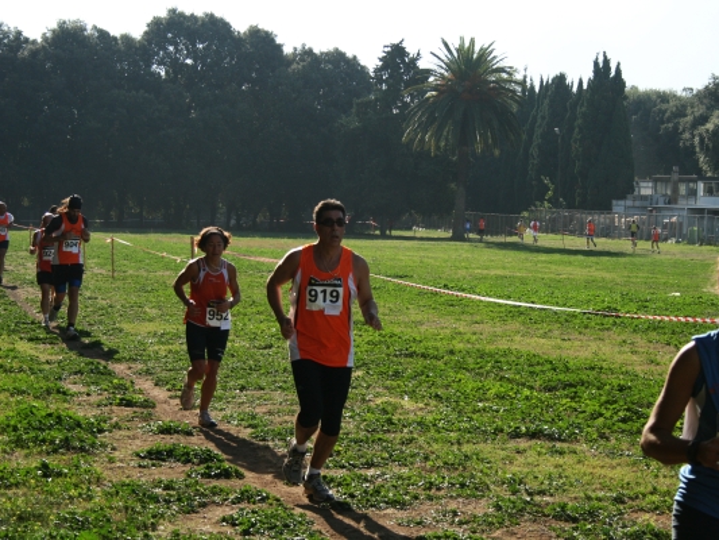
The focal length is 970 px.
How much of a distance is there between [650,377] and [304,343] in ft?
21.4

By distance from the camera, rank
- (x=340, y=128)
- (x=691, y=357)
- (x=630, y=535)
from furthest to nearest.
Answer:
(x=340, y=128) > (x=630, y=535) > (x=691, y=357)

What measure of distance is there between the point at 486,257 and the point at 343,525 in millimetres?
37072

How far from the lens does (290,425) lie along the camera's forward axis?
8.93 m

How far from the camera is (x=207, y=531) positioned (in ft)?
18.7

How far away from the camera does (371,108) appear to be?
3053 inches

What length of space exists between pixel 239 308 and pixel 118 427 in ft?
33.4

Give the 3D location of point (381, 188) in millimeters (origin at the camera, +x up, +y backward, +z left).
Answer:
(6411, -75982, -1698)

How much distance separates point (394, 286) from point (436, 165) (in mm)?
52701

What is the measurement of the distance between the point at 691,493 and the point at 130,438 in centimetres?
572

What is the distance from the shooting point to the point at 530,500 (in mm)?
6486

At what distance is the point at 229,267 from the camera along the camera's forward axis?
9.38 metres

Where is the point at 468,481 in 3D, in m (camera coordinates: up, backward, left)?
(-1.51, -6.93, -0.78)

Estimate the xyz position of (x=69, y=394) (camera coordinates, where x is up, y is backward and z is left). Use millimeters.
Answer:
(-1274, -9932, 2962)

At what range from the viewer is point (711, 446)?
3.27 meters

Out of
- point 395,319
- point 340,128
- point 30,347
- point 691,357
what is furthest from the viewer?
point 340,128

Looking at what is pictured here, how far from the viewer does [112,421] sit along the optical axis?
884cm

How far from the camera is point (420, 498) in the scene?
6522mm

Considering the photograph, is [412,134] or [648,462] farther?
[412,134]

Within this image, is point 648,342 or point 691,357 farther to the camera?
point 648,342

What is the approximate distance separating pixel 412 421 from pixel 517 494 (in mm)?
2384

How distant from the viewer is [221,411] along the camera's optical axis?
9656 mm

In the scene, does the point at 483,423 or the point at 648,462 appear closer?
the point at 648,462
